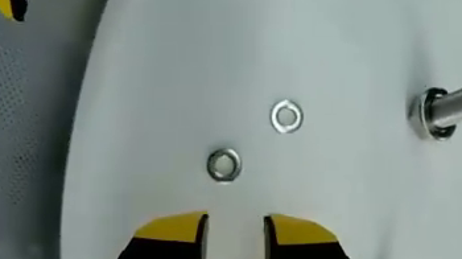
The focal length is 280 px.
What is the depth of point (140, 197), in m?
0.147
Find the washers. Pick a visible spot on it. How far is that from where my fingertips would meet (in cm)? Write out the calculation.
Where the fingertips would meet: pixel (233, 221), depth ≈ 12.5 cm
Washers: pixel (226, 164), depth ≈ 15.2 cm
Ahead = object depth - fingertip depth = 15.2 - 12.5 = 2.7 cm
Right of the fingertips ≈ -0.4 cm
Down from the fingertips ≈ -2.3 cm
Total distance = √(ahead² + right² + down²) = √(2.7² + (-0.4)² + (-2.3)²) = 3.6 cm
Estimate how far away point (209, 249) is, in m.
0.140
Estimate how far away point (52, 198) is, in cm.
17.5
